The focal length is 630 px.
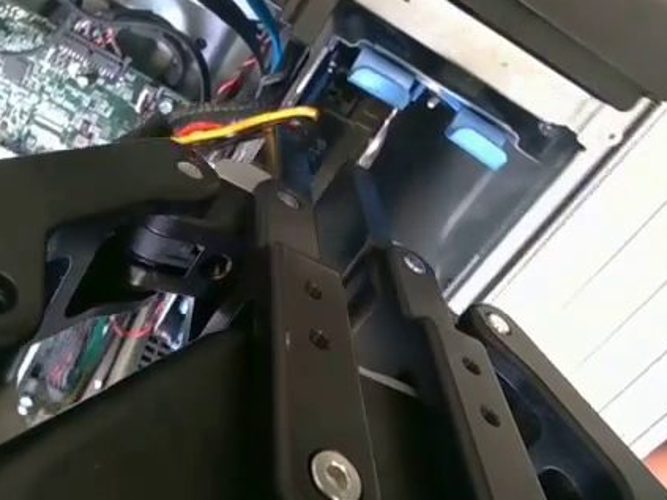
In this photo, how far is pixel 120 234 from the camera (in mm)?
99

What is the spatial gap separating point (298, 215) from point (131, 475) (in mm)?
62

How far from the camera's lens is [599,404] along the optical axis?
1.444 ft

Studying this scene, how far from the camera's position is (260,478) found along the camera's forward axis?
66mm

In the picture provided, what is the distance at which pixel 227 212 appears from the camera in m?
0.110

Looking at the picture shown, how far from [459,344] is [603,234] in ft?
0.999

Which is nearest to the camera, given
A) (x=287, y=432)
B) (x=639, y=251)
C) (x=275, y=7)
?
(x=287, y=432)

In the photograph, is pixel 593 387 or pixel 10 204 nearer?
pixel 10 204

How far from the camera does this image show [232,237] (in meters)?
0.106

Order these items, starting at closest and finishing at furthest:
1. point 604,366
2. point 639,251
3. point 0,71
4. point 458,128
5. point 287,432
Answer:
1. point 287,432
2. point 458,128
3. point 0,71
4. point 639,251
5. point 604,366

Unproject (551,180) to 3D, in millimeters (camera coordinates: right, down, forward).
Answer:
(57, -19, 167)

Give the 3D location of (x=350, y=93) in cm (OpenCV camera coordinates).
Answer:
(0.5, -4.2, 16.7)

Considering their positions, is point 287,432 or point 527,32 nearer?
point 287,432

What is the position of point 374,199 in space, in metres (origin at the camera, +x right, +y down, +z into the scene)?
(0.009, -0.012, 0.144)

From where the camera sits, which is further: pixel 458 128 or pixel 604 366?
pixel 604 366

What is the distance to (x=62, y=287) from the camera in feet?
0.286

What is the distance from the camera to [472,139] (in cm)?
16.3

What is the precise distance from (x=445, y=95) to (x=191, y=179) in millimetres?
89

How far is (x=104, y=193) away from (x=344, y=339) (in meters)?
0.041

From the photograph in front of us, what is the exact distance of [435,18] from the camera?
140 millimetres

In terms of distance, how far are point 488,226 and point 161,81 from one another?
188mm

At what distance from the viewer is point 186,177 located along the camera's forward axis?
0.345ft

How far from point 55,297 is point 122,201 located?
0.054 ft
